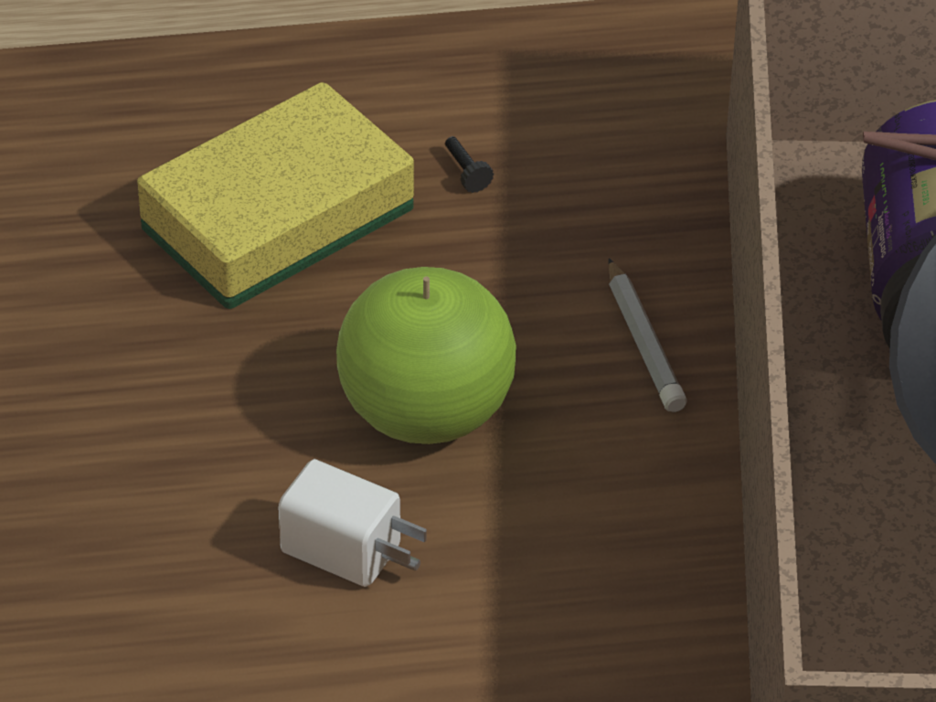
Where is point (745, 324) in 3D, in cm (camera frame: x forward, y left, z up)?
(134.2, -11.0, 1.0)

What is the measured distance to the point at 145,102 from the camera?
1.495m

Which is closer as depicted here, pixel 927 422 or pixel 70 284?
pixel 927 422

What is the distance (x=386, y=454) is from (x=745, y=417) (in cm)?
14.5

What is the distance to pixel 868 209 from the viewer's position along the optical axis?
1.388 m

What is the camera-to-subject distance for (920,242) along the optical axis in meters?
1.342

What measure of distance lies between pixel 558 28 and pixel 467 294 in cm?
24.4

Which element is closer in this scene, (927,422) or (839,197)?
(927,422)

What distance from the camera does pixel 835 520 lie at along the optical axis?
52.19 inches

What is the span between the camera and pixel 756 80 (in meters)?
1.329

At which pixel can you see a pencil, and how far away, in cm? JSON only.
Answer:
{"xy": [646, 340], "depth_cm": 138.5}

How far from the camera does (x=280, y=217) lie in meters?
1.402

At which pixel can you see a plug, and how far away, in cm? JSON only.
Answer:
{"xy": [344, 524], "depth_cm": 128.4}

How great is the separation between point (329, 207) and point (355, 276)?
3.3 cm

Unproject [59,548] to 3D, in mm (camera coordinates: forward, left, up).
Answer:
(1316, 159, -77)

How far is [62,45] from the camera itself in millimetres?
1521

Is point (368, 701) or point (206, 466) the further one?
point (206, 466)

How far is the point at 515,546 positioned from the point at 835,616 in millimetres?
128

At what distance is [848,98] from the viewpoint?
4.786 feet
